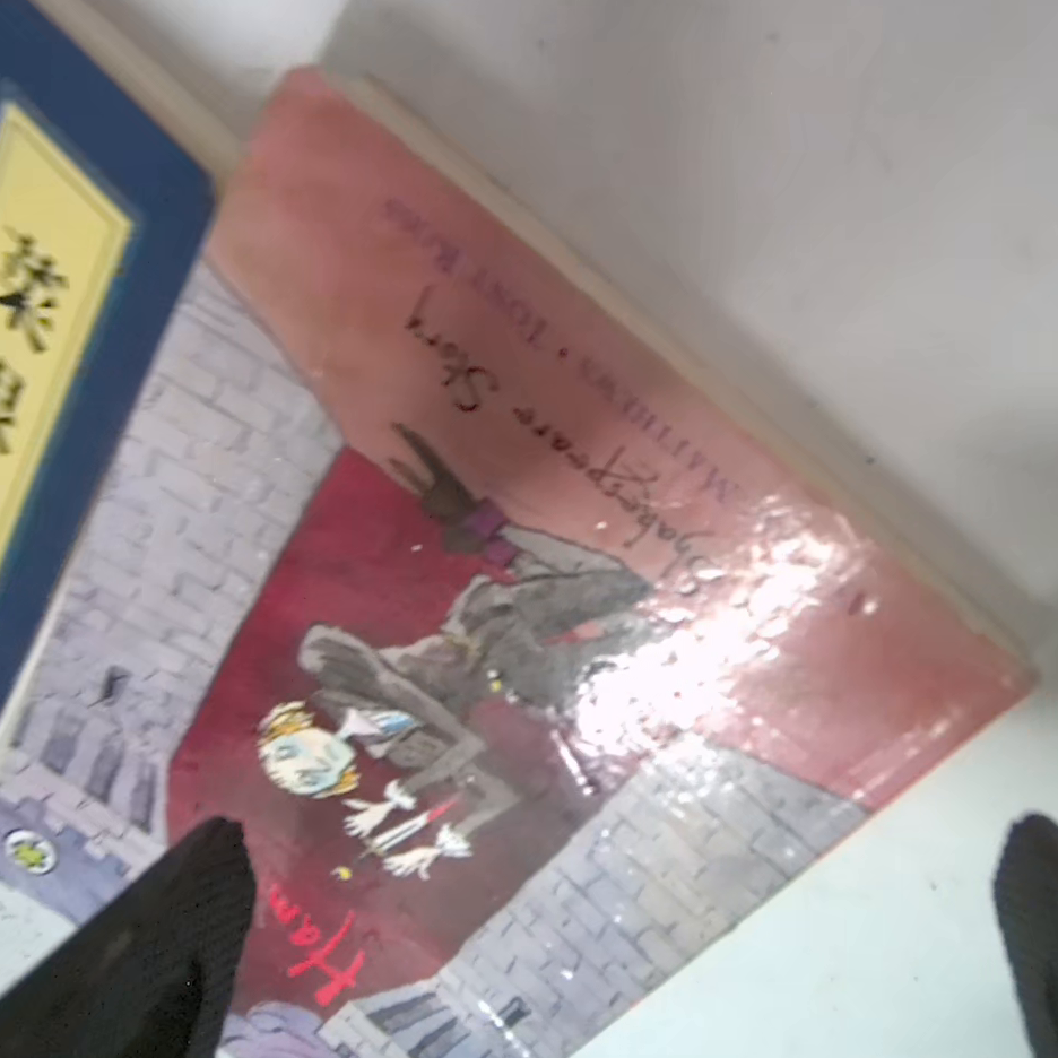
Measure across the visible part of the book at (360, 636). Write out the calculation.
Physical size ≈ 13.5 cm
Edges: (125, 430), (708, 943)
Size in the image = sqrt((708 - 125)^2 + (943 - 430)^2) = 777 px
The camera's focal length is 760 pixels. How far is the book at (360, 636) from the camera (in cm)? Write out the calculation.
Depth = focal length * physical size / size in the image = 760 * 13.5 / 777 = 13.2 cm
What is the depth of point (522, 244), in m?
0.106
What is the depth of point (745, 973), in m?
0.142
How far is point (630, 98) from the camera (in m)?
0.104
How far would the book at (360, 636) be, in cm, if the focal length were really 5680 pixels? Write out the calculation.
Depth = focal length * physical size / size in the image = 5680 * 13.5 / 777 = 98.7 cm
